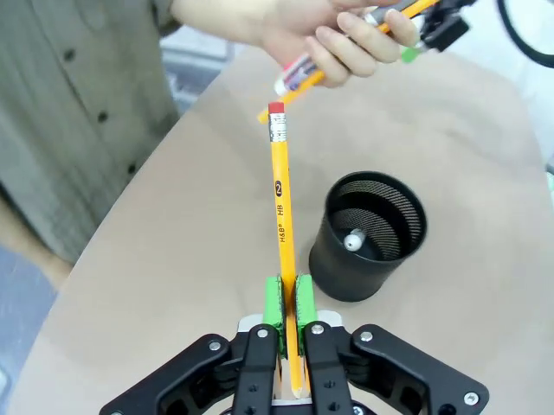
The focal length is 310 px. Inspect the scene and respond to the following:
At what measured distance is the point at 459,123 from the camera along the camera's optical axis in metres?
0.435

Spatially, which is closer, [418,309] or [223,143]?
[418,309]

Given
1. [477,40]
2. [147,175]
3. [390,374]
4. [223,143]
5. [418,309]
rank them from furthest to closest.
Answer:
[477,40]
[223,143]
[147,175]
[418,309]
[390,374]

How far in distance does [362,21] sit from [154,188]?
277 millimetres

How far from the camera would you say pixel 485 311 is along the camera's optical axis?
278 millimetres

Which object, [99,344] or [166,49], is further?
[166,49]

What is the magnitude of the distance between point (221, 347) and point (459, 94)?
583 mm

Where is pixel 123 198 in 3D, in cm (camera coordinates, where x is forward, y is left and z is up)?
(33.6, 17.9, 1.6)

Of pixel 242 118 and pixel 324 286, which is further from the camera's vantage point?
pixel 242 118

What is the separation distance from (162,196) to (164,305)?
126 millimetres

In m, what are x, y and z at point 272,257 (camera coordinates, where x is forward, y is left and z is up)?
(0.308, 0.005, -0.045)

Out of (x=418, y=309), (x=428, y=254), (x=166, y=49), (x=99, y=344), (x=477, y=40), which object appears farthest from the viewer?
(x=166, y=49)

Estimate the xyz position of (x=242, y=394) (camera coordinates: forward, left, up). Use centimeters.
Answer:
(7.5, 0.9, -5.0)

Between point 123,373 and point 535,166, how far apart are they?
647 millimetres

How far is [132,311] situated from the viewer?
0.271 m

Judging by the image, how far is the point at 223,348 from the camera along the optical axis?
0.095 meters

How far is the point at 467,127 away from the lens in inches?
16.98

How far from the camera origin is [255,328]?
105mm

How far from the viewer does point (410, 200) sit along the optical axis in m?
0.238

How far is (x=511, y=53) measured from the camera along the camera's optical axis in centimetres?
104.3

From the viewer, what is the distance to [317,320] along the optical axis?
0.364 feet

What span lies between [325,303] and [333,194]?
0.357 ft

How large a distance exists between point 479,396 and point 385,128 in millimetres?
399
